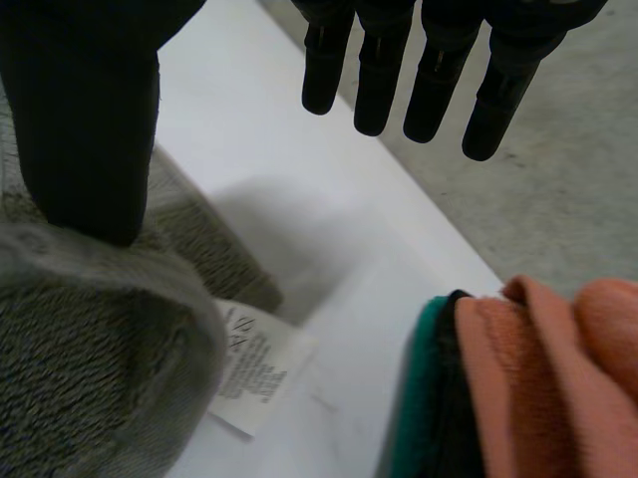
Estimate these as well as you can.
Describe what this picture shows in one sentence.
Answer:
Black robotic fingers reach over a white surface with a grey towel that has a white tag, next to a stack of folded cloths in teal, black and salmon pink, with a grey floor beyond.
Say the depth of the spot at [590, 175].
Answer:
approximately 44.6 centimeters
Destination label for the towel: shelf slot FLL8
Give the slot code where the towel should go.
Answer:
Shelf slot FLL8
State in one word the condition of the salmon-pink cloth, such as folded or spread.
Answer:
Folded
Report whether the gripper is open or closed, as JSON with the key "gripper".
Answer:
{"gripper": "open"}
